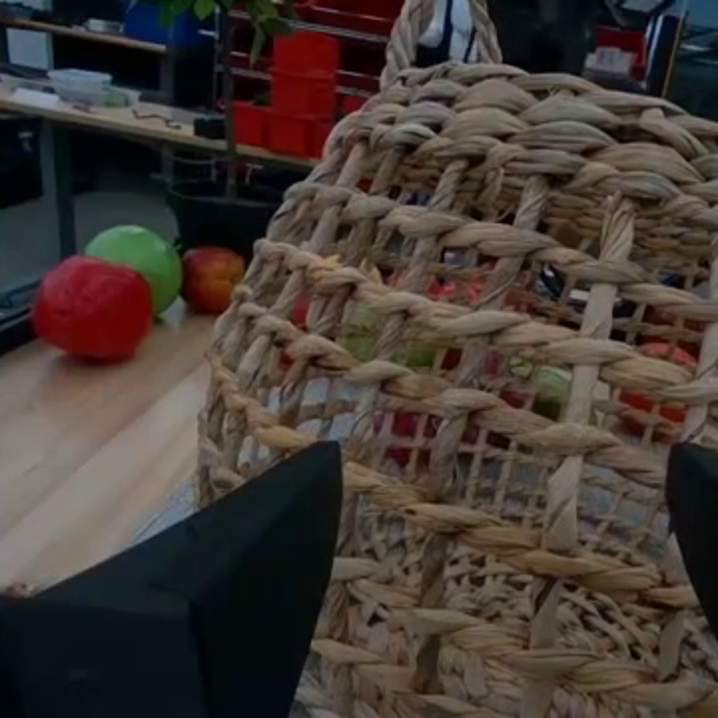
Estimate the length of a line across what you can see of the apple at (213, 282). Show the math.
True size ≈ 6.2 cm
Opposite edges: (213, 248), (213, 312)
Apparent size = 312 − 248 = 64 px
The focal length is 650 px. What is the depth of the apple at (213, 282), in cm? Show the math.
Depth = focal length × true size ÷ apparent size = 650 × 6.2 ÷ 64 = 63.0 cm
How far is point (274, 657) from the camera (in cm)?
7.7
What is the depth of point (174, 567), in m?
0.064
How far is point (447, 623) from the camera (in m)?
0.145
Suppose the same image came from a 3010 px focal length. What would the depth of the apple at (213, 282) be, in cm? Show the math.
Depth = focal length × true size ÷ apparent size = 3010 × 6.2 ÷ 64 = 291.6 cm
